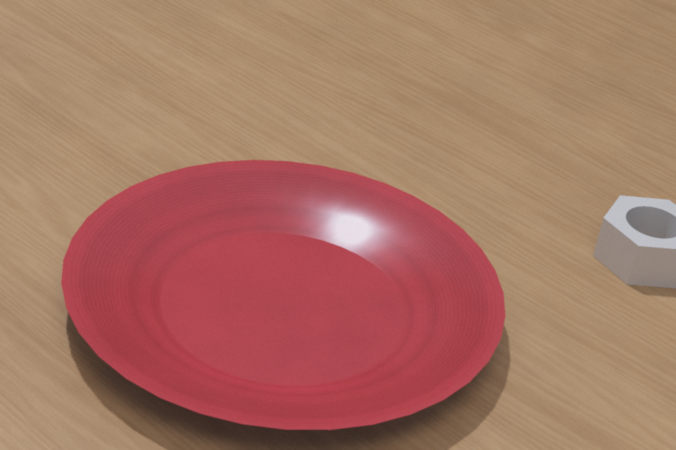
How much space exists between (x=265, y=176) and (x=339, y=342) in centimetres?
10.1

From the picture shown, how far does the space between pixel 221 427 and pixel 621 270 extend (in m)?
0.20

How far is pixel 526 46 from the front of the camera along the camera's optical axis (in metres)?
0.73

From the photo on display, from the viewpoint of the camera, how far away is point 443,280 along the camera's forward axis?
1.699 feet

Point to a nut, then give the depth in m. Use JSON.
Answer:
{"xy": [636, 248], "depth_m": 0.540}

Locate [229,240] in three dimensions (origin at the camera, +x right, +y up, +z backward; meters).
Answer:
(-0.045, -0.007, -0.536)

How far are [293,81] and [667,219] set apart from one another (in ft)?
0.68

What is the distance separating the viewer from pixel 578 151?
641 mm

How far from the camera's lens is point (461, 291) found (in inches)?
20.10

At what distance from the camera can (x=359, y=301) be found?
1.681ft

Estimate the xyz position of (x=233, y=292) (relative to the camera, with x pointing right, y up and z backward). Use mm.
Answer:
(-41, -27, -507)

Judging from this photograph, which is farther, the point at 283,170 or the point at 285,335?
the point at 283,170

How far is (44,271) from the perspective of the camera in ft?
1.68

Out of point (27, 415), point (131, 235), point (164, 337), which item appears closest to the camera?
point (27, 415)

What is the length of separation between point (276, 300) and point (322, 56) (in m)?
0.22

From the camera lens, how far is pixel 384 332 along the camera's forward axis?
498 millimetres

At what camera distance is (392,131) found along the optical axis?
63.5 cm

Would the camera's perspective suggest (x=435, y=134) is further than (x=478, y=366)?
Yes
